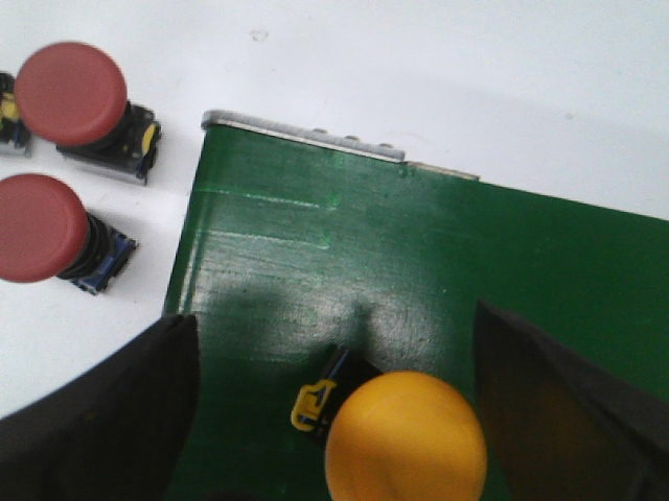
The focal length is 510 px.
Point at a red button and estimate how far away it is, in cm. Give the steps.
Location: (43, 214)
Edge pixels: (44, 175), (44, 278)
Apparent span = 278 - 175 = 103 px
Physical span ~ 3.6 cm
Distance = focal length * physical span / apparent span = 510 * 3.6 / 103 = 17.8 cm
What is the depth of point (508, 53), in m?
0.298
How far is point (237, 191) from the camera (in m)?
0.195
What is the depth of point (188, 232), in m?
0.193
